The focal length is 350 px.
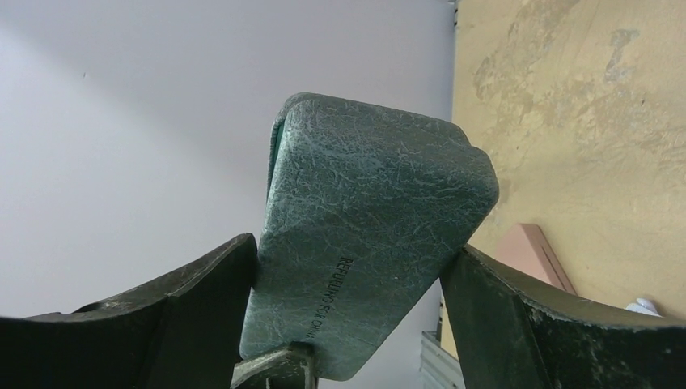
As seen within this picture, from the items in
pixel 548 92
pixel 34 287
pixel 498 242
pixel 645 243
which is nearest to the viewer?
pixel 645 243

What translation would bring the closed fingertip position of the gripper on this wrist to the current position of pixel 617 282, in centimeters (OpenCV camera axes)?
(27.7, 5.9, 20.8)

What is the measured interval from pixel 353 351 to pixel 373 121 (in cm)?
11.8

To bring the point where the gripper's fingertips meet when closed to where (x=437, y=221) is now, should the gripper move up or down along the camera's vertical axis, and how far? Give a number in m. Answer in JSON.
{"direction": "up", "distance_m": 0.019}

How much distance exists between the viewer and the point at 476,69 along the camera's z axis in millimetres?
643

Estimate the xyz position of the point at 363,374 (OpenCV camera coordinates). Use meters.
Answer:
(0.029, 0.362, 0.726)

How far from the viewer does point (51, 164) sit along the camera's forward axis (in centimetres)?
59.2

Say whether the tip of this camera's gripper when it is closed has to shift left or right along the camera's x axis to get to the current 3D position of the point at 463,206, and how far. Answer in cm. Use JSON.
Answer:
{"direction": "right", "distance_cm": 3.6}

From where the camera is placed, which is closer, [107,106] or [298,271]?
[298,271]

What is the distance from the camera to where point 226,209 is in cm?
66.3

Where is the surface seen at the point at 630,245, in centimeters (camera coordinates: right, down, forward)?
(28.1, 4.6, 34.7)

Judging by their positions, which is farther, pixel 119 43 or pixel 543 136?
pixel 119 43

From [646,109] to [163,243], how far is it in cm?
71.7

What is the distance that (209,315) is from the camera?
0.10 meters

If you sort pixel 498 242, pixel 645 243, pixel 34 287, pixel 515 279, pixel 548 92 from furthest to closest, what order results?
pixel 34 287
pixel 498 242
pixel 548 92
pixel 645 243
pixel 515 279

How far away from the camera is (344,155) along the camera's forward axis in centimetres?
9.6

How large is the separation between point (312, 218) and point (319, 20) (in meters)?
0.71

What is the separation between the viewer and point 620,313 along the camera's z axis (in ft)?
0.23

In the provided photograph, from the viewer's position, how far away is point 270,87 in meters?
0.69

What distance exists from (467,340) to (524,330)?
0.135 feet

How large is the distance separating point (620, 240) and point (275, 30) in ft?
2.17

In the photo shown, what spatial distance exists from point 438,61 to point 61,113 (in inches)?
28.68

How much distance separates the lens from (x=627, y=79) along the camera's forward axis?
1.190ft

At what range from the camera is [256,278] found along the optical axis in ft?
0.45

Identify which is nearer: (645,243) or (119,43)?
(645,243)

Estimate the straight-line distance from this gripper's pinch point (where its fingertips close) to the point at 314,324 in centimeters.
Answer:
3.4

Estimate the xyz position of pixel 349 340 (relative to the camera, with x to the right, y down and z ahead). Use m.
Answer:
(0.000, 0.066, 0.165)
